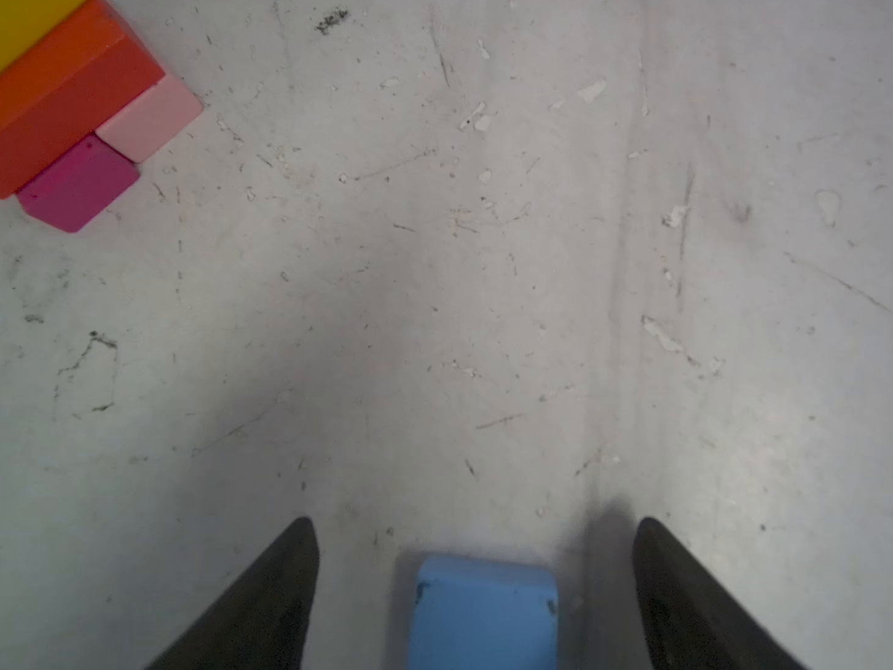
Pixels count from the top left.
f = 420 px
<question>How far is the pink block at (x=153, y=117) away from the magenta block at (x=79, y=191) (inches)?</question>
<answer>1.2 in</answer>
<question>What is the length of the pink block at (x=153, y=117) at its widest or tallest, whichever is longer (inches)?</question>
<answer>1.2 in</answer>
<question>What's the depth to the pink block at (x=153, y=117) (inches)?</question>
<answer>5.4 in</answer>
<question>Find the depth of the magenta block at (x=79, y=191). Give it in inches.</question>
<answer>5.2 in</answer>
